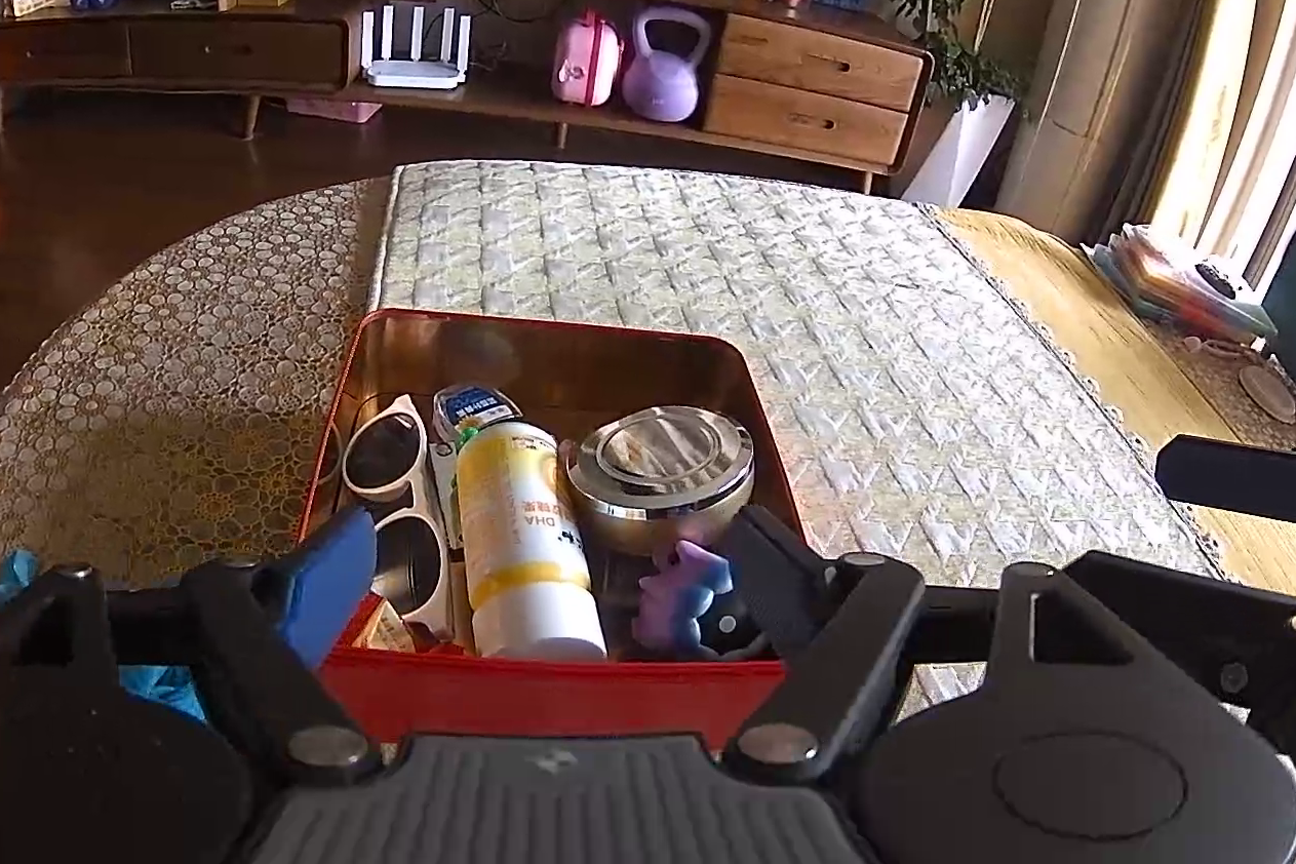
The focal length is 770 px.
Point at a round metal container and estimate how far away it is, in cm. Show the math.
Location: (655, 478)
Endpoints: (574, 497), (753, 459)
Size in the image = √((753 - 574)² + (497 - 459)²) = 183 px
Real size ≈ 7.2 cm
Distance from the camera = focal length × real size / size in the image = 770 × 7.2 / 183 = 30.3 cm
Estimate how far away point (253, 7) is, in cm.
159.3
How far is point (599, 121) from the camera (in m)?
1.717
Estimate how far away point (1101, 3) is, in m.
1.414
